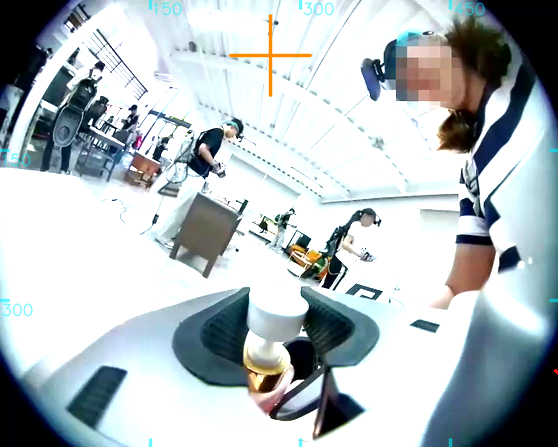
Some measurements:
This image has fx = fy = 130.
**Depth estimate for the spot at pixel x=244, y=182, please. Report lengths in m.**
About 4.55 m.

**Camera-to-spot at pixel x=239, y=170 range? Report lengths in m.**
About 4.49 m.

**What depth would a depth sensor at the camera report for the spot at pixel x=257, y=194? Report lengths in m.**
About 4.60 m.

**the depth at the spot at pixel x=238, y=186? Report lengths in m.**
About 4.54 m.

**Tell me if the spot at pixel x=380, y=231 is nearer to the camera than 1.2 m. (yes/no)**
No.

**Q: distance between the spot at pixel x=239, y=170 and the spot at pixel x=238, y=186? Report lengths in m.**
About 0.58 m.

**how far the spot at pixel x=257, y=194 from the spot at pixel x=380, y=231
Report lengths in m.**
About 3.87 m.

